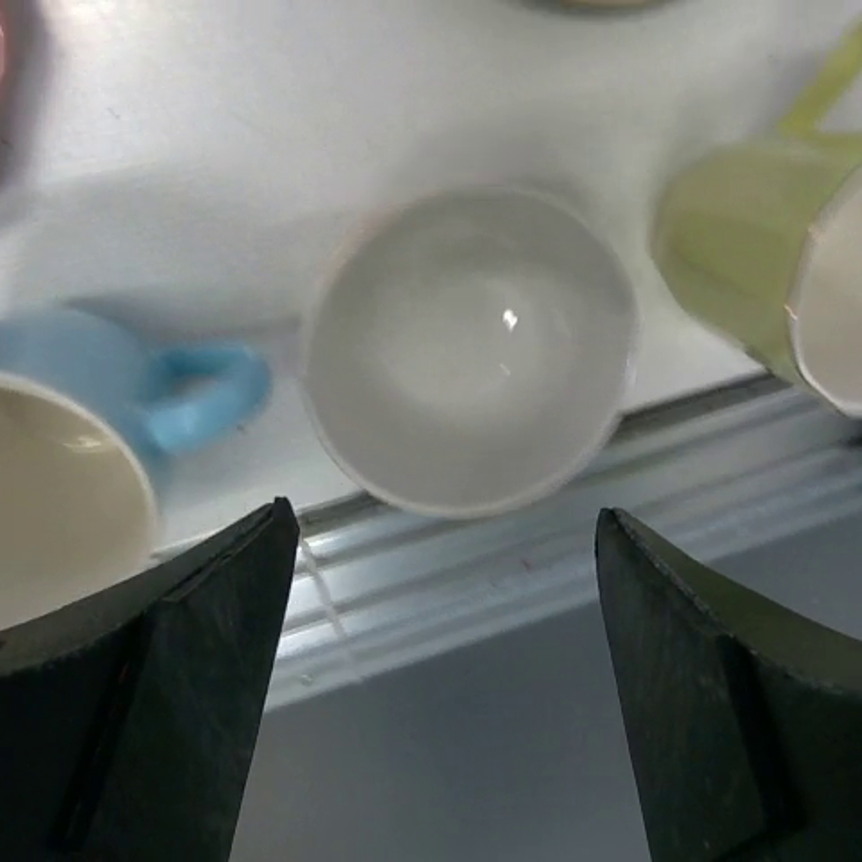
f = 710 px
* **the blue mug at (8, 494) left/right from fingers (inches):** left by 5.6
* **the cream bowl at (471, 351) distance along gripper axis (inches):** 5.5
* **distance from camera to the blue mug at (8, 494) (inches):** 8.8
